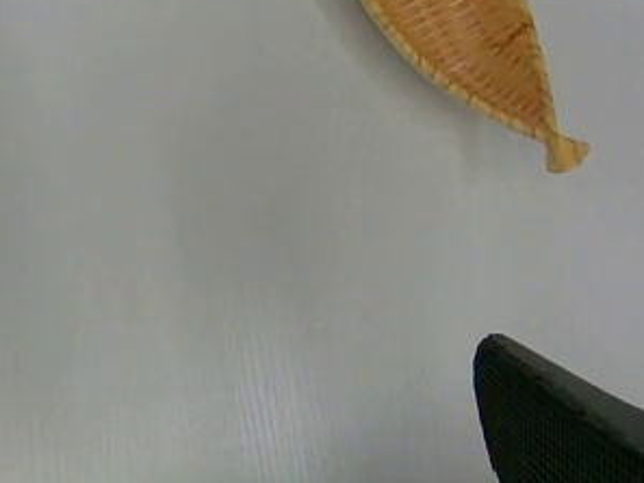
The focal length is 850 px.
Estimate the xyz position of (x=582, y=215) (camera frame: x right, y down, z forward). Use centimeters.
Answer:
(16.1, -1.6, 55.4)

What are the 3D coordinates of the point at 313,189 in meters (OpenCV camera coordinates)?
(-0.006, -0.028, 0.467)

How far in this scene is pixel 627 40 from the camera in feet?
1.954

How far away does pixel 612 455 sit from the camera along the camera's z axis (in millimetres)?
98

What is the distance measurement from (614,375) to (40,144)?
372 mm

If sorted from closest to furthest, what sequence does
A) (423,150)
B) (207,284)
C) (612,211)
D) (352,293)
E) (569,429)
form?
(569,429) < (207,284) < (352,293) < (423,150) < (612,211)

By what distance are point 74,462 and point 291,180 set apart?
0.185m

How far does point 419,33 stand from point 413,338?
179 millimetres

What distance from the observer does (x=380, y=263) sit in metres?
0.480

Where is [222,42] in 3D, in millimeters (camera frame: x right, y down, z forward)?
(-54, -107, 454)

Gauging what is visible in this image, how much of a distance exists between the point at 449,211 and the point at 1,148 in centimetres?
25.6

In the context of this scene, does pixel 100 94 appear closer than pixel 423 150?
Yes

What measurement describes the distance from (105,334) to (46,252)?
0.049 metres

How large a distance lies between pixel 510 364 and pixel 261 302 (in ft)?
1.032

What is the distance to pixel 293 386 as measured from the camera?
445 mm

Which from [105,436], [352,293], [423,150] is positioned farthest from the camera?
[423,150]

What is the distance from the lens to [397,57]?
0.507 meters

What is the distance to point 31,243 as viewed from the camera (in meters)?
0.392

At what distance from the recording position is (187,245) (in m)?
0.428

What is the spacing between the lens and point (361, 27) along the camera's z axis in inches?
19.57

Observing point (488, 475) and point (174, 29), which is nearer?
point (174, 29)

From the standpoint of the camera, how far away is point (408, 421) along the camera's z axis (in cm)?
47.4

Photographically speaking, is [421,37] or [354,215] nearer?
[354,215]
